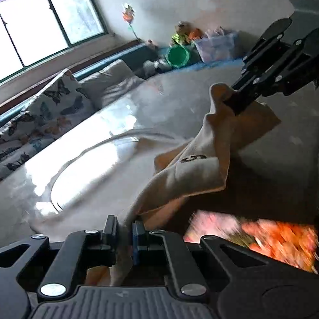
[INFO] the table at (90, 136) distance to camera: 0.6m
[INFO] the cream garment at (190, 171) distance to camera: 0.2m
[INFO] the point at (83, 41) distance to camera: 2.9m
[INFO] the point at (190, 222) distance to camera: 0.3m
